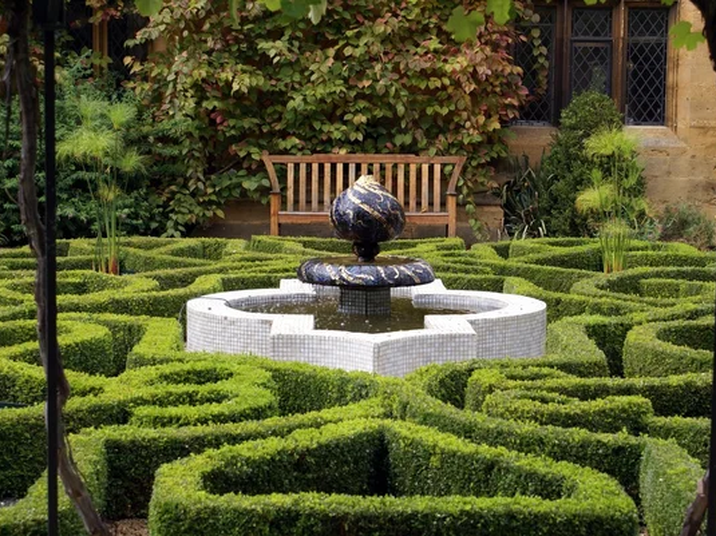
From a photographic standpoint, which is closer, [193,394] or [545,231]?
[193,394]

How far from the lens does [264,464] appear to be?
5142mm

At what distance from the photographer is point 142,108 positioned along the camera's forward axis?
15534mm

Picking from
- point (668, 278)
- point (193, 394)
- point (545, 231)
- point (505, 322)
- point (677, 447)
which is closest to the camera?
point (677, 447)

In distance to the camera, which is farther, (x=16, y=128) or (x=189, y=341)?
(x=16, y=128)

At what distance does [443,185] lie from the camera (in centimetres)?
1587

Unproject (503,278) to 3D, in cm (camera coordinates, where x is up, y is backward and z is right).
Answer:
(-8, -1021, 114)

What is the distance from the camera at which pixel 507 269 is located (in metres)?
10.9

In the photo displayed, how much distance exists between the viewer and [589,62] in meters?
16.3

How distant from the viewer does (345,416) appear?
582cm

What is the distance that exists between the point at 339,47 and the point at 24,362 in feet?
30.3

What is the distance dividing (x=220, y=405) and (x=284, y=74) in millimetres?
9776

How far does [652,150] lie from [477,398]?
10.1m

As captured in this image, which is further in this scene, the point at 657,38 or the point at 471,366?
the point at 657,38

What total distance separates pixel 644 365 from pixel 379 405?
6.71 feet

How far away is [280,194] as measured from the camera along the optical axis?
14.5 m

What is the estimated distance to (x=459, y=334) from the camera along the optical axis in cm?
754

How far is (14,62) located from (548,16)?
1342 centimetres

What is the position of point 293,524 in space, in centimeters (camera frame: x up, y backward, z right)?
(-88, -448, -22)

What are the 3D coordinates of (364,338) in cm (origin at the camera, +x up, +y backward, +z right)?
(-39, -721, 4)

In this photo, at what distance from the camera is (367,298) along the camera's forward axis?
28.5 ft

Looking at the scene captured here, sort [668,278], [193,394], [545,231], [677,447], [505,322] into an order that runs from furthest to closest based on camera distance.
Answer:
[545,231], [668,278], [505,322], [193,394], [677,447]

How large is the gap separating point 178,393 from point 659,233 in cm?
901
